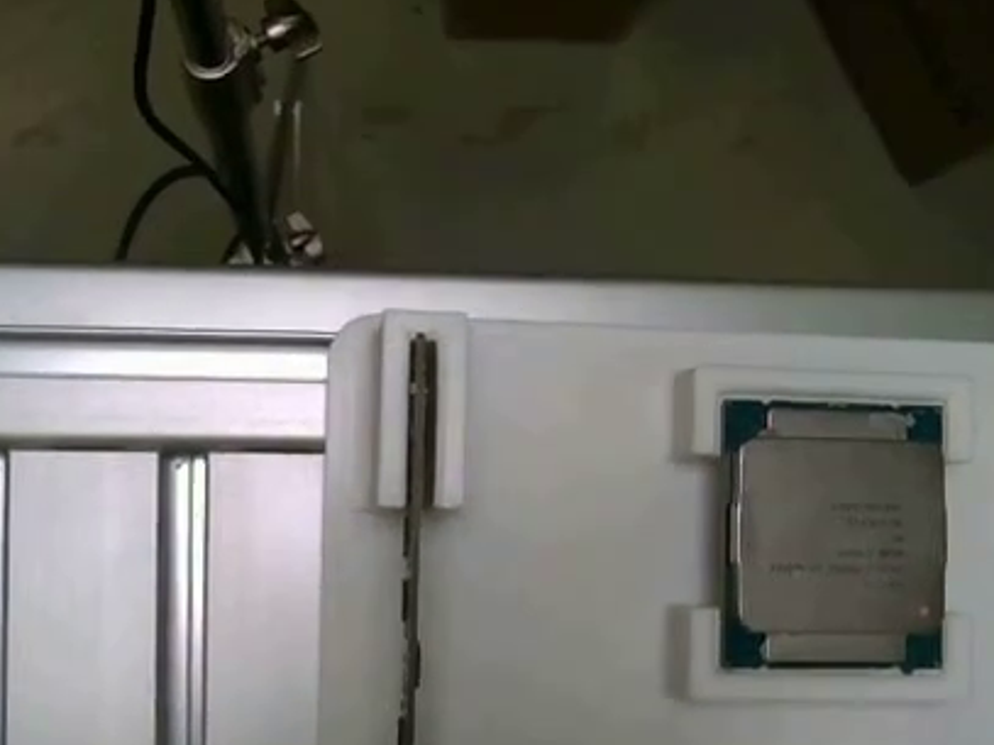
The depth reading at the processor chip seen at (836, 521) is 18.4 centimetres.
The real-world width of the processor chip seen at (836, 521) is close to 4.4 centimetres.
